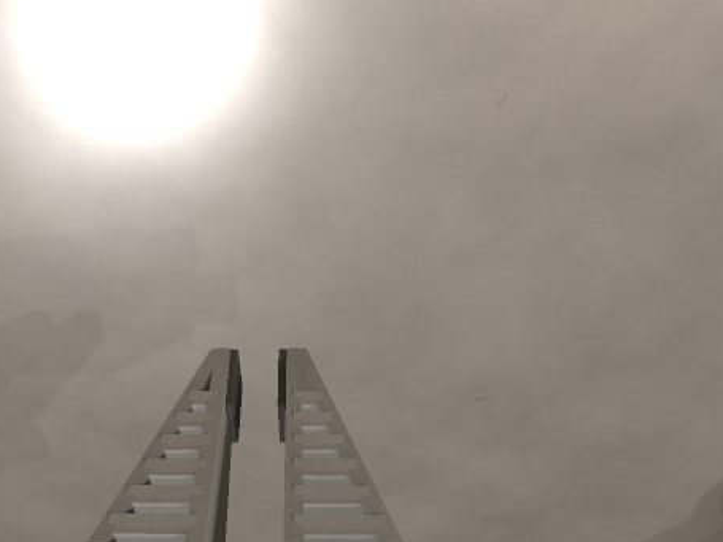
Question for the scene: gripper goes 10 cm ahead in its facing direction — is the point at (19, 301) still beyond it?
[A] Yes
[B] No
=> B
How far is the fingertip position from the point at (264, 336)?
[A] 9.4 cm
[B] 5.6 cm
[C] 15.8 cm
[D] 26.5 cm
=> A
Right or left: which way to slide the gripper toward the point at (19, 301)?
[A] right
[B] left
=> B
